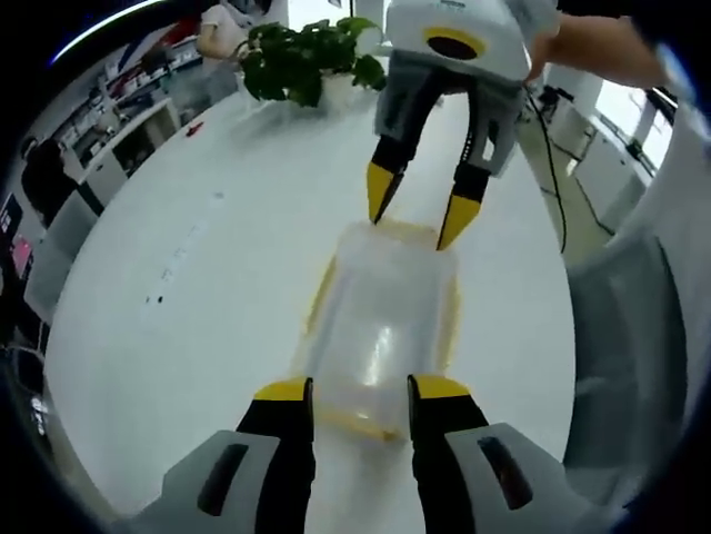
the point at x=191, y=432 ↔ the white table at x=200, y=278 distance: 203 mm
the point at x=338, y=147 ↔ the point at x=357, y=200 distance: 165 mm
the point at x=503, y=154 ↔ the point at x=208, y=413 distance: 354 mm
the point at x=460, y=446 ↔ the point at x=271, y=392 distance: 79 mm
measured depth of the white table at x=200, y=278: 269 mm
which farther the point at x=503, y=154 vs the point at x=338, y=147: the point at x=338, y=147
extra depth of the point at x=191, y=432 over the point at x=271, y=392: 76 mm
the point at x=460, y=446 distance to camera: 49 mm
